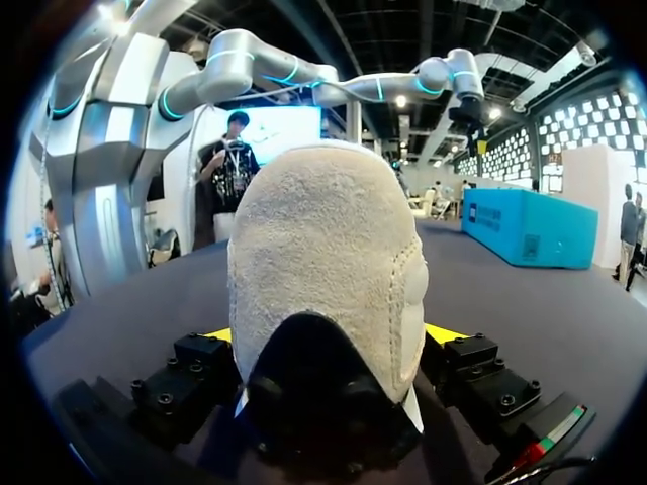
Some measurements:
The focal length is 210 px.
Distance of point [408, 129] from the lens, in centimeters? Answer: About 585.0 cm
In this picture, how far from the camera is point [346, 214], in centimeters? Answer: About 6.1 cm
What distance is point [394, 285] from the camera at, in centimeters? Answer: About 6.1 cm
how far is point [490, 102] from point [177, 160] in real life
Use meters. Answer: About 7.222 m
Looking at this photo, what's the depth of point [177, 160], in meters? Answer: About 2.016 m
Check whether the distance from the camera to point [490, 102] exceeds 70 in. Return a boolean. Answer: True
